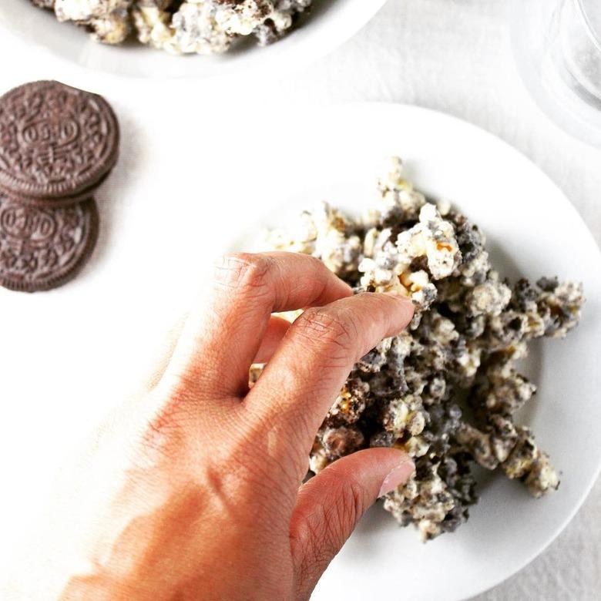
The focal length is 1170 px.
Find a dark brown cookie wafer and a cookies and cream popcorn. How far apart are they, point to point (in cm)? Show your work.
Dark brown cookie wafer: pixel (59, 200), depth ≈ 43.4 cm
Cookies and cream popcorn: pixel (436, 352), depth ≈ 38.5 cm
Gap across the image ≈ 14.5 cm
Depth gap = 43.4 − 38.5 = 4.9 cm
Distance = √(gap across the image² + depth gap²) = √(14.5² + 4.9²) = 15.3 cm
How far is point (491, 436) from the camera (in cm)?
39.4
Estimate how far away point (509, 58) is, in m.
0.434
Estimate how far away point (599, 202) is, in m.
0.434
